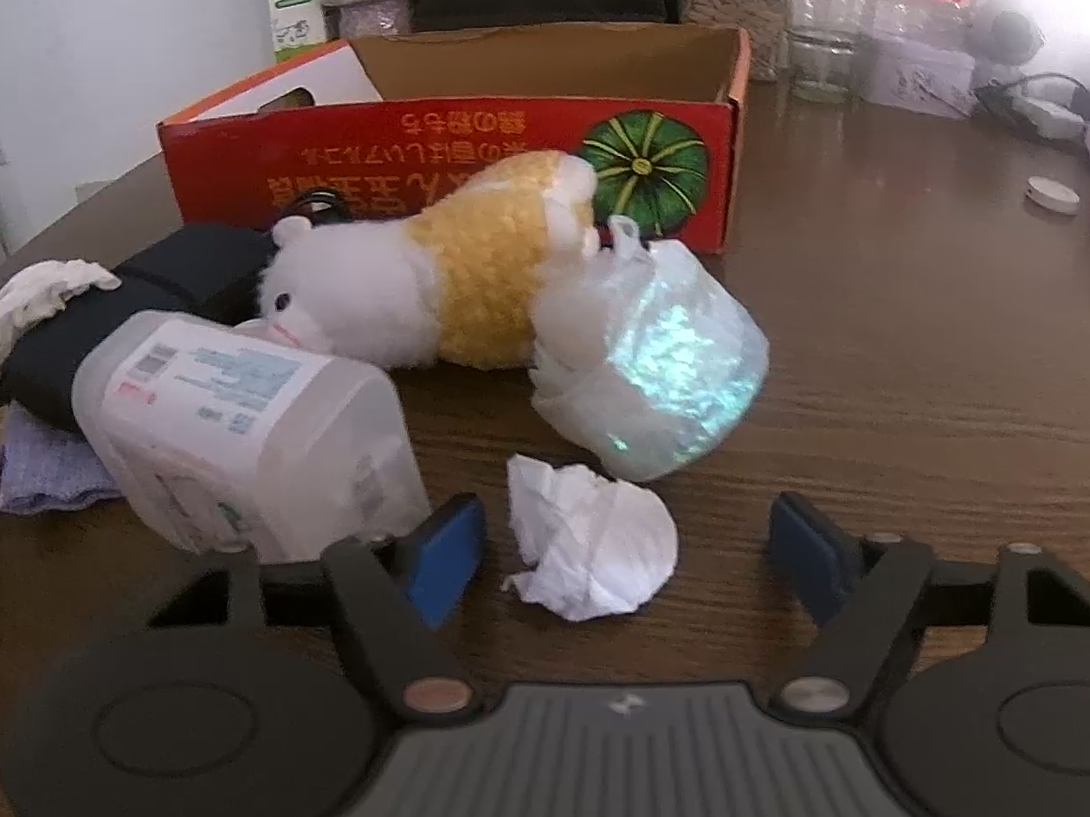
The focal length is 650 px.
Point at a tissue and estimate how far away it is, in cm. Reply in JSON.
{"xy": [601, 543], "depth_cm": 13.9}
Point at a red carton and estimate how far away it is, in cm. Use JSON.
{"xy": [390, 121], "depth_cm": 25.5}
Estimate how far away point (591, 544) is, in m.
0.14
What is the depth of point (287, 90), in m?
0.39
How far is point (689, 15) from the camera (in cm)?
54.1
